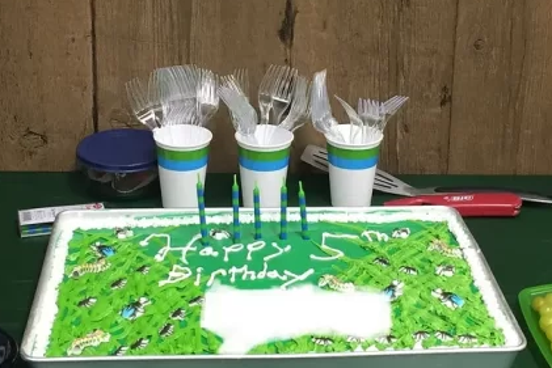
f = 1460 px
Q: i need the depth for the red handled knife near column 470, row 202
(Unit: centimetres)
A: The distance between the lens and the red handled knife near column 470, row 202 is 179.4 cm.
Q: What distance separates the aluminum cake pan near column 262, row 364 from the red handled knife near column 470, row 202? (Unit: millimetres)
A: In the real scene, the aluminum cake pan near column 262, row 364 and the red handled knife near column 470, row 202 are separated by 440 mm, point to point.
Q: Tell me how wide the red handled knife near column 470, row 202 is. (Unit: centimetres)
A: For the red handled knife near column 470, row 202, the width is 3.3 cm.
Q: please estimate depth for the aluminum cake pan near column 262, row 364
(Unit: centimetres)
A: The aluminum cake pan near column 262, row 364 sits 145.9 cm from the camera.
